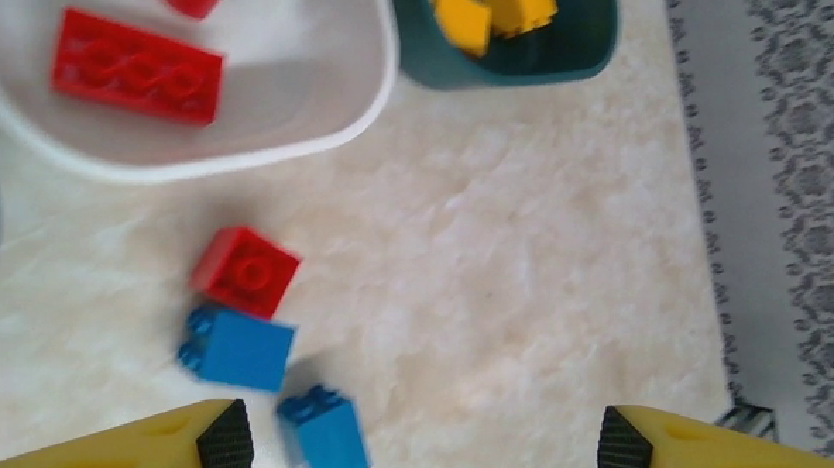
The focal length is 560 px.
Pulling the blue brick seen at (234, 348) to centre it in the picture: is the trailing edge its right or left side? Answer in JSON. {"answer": "left"}
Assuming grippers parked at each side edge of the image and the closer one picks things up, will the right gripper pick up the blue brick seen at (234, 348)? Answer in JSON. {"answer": "no"}
